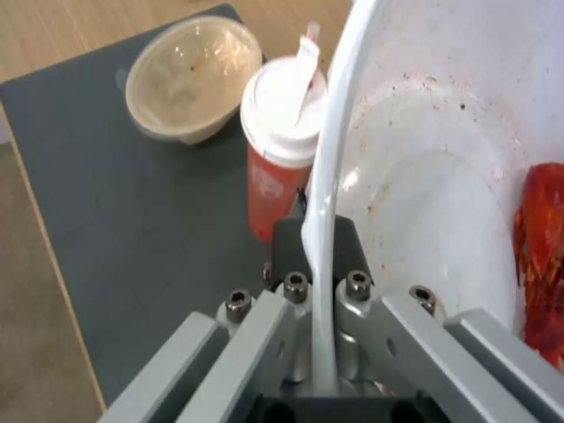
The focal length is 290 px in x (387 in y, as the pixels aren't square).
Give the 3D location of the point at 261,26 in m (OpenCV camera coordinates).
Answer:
(-0.042, -0.283, 0.576)

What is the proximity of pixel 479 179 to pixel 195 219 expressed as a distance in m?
0.33

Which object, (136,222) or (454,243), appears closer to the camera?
(454,243)

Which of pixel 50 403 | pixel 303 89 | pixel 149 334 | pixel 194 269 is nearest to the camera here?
pixel 303 89

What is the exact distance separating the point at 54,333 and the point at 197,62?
90.5 cm

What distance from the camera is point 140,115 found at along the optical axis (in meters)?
0.37

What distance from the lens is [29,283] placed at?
959mm

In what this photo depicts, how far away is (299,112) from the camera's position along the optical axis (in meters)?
0.25

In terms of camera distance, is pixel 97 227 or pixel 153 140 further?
pixel 153 140

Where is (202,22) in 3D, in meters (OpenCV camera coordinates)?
(-0.127, -0.225, 0.449)

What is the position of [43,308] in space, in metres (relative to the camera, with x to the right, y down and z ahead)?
(-0.800, 0.241, 0.945)

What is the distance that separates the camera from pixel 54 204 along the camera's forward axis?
1.223 feet

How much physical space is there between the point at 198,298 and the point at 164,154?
0.18 metres

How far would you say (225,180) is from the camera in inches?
17.04

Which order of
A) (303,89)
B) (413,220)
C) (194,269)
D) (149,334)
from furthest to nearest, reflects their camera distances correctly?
(194,269) > (149,334) > (303,89) > (413,220)

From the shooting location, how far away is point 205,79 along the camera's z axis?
46.9cm

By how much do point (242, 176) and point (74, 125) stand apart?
253mm

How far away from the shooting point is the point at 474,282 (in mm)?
176

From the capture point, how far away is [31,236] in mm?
1003

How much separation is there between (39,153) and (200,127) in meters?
0.23

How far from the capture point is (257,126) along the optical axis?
257 millimetres

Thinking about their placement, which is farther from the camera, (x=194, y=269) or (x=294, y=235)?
(x=194, y=269)

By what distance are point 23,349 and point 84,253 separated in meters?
0.84
